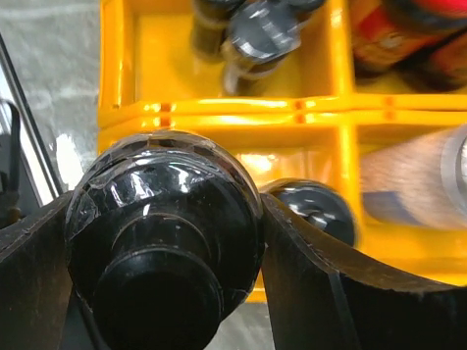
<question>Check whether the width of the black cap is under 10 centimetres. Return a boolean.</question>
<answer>True</answer>
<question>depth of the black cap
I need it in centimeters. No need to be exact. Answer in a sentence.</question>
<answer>Relative to the camera, the black cap sits at a depth of 10 centimetres.</answer>
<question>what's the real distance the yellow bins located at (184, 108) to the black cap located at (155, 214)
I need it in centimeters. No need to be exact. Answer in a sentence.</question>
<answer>The segment joining the yellow bins and the black cap has a length of 16 centimetres.</answer>
